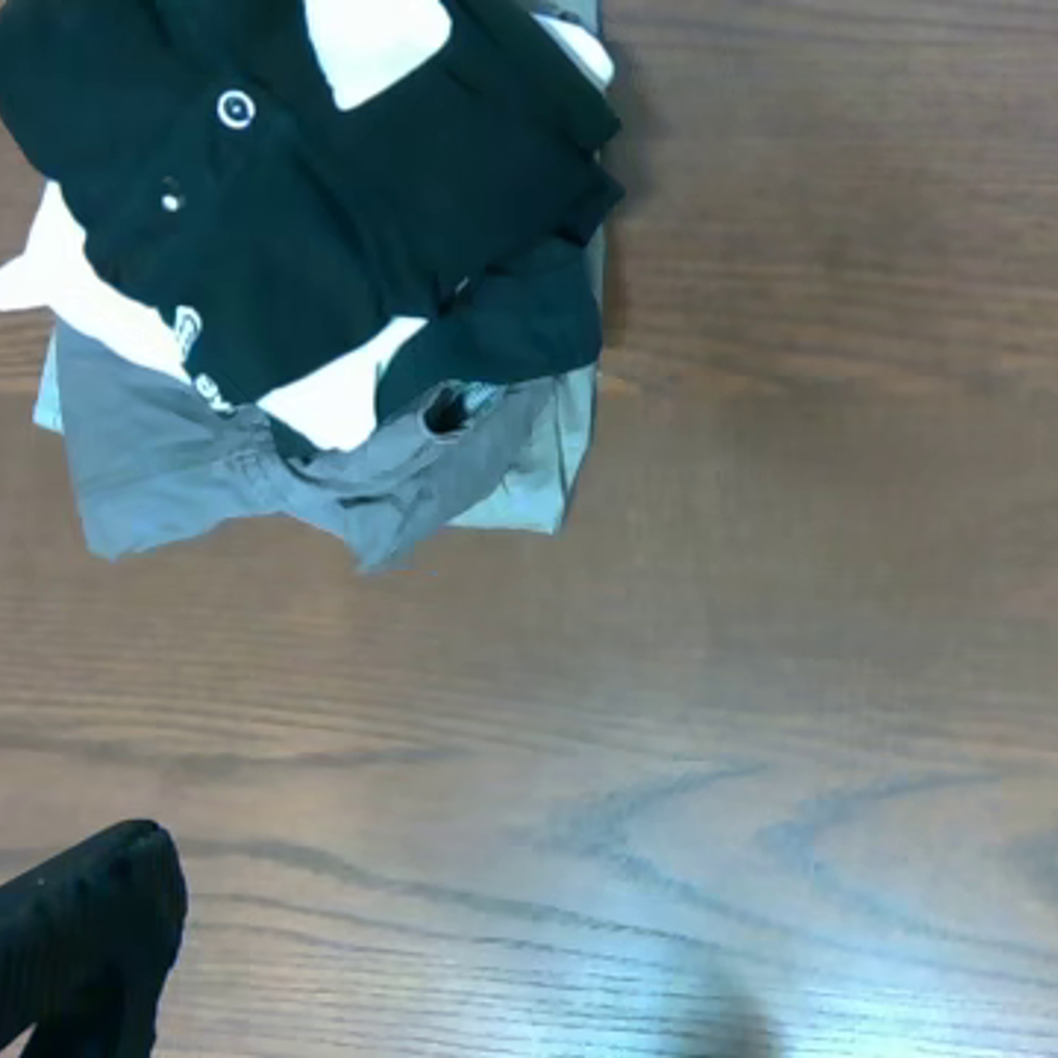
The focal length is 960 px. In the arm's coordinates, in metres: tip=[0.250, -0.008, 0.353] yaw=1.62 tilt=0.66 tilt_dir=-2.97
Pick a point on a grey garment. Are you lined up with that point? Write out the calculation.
Grey garment: pixel (177, 468)
Spot straight below the gripper: (704, 754)
Error right in the image ≈ -0.237 m
Error up in the image ≈ 0.127 m
Image right, in the arm's axes = (cos(yaw), sin(yaw)) = (cos(1.62), sin(1.62)) = (-0.049, 0.999)
Image up, in the arm's axes = (-sin(yaw), cos(yaw)) = (-0.999, -0.049)
Move = error right · image right + error up · image up = -0.237 · (-0.049, 0.999) + 0.127 · (-0.999, -0.049) = (-0.115, -0.243) m
New position = tip + move = (0.250, -0.008) + (-0.115, -0.243) = (0.135, -0.251) m
Distance to move = √((-0.115)² + (-0.243)²) = 0.269 m
Lined up (within 0.02 m)? 0.269 ≥ 0.02, so no
